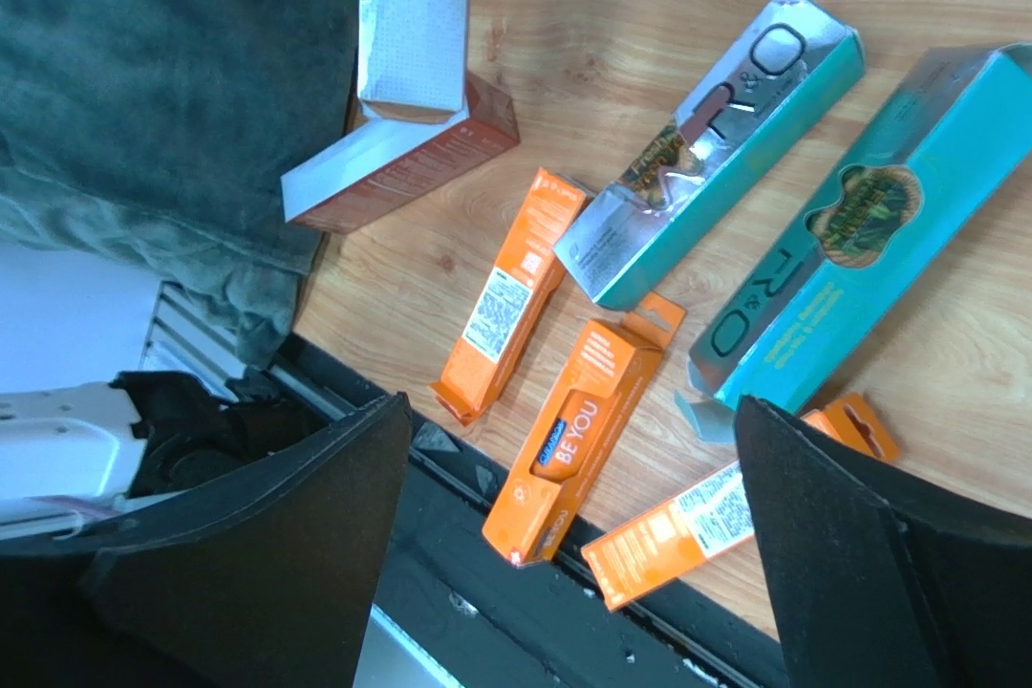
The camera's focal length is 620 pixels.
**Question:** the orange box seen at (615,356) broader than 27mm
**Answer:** Yes.

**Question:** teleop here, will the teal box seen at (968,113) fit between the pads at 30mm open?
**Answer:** No.

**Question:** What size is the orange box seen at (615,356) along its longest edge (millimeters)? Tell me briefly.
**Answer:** Looks like 187mm.

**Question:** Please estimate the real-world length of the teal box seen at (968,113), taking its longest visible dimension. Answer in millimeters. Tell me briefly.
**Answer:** Somewhere around 215mm.

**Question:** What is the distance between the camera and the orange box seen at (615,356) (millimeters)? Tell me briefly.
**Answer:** Depth: 353mm.

